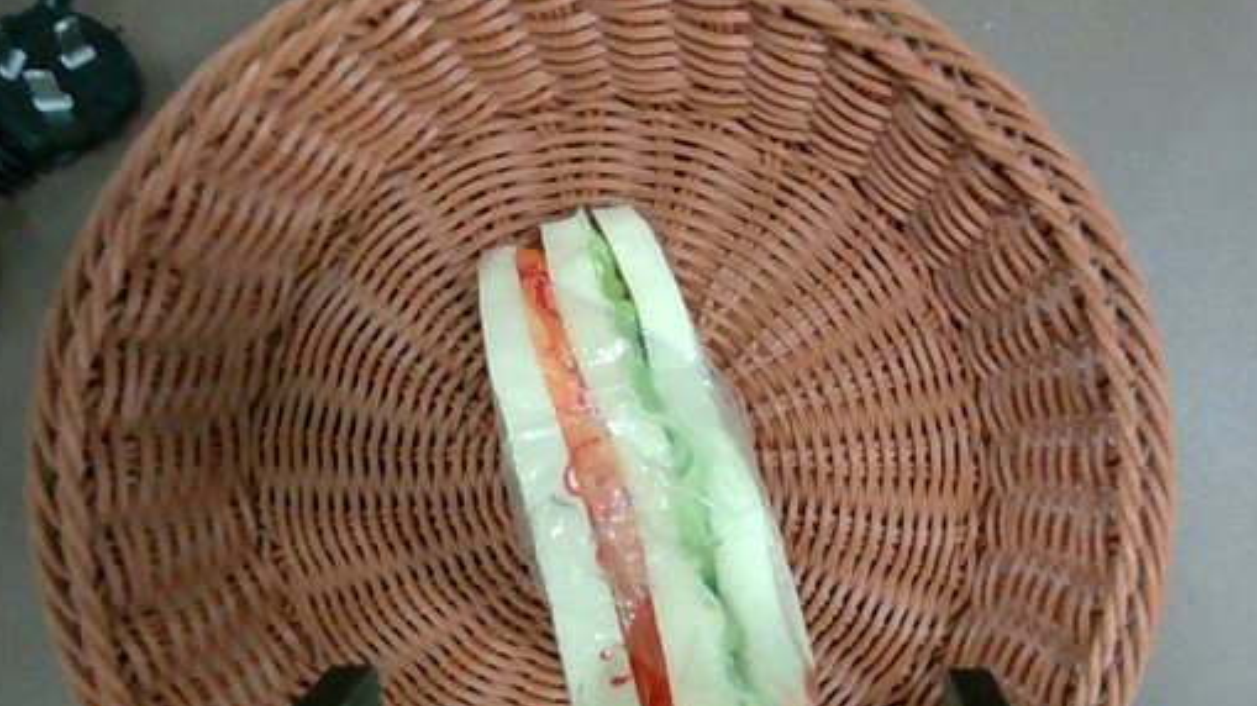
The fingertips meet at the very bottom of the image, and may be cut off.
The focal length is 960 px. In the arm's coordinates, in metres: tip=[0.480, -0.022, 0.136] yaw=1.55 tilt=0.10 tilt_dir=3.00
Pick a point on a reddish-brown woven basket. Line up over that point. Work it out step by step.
Reddish-brown woven basket: at (981, 344)
Where the gripper would land: (674, 654)
Gap right in the picture ~ 0.085 m
Gap up in the picture ~ 0.055 m
Picture right, in the arm's axes = (cos(yaw), sin(yaw)) = (cos(1.55), sin(1.55)) = (0.021, 1.000)
Picture up, in the arm's axes = (-sin(yaw), cos(yaw)) = (-1.000, 0.021)
Move = gap right * picture right + gap up * picture up = 0.085 * (0.021, 1.000) + 0.055 * (-1.000, 0.021) = (-0.053, 0.086) m
New position = tip + move = (0.480, -0.022) + (-0.053, 0.086) = (0.427, 0.064) m
Distance to move = sqrt((-0.053)**2 + 0.086**2) = 0.101 m
Lined up before the move (within 0.02 m)? 0.101 >= 0.02, so no
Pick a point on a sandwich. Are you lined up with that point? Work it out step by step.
Sandwich: at (640, 524)
Where the gripper would land: (674, 654)
Gap right in the picture ~ -0.007 m
Gap up in the picture ~ 0.021 m
Picture right, in the arm's axes = (cos(yaw), sin(yaw)) = (cos(1.55), sin(1.55)) = (0.021, 1.000)
Picture up, in the arm's axes = (-sin(yaw), cos(yaw)) = (-1.000, 0.021)
Move = gap right * picture right + gap up * picture up = -0.007 * (0.021, 1.000) + 0.021 * (-1.000, 0.021) = (-0.021, -0.007) m
New position = tip + move = (0.480, -0.022) + (-0.021, -0.007) = (0.459, -0.029) m
Distance to move = sqrt((-0.021)**2 + (-0.007)**2) = 0.022 m
Lined up (within 0.02 m)? 0.022 >= 0.02, so no
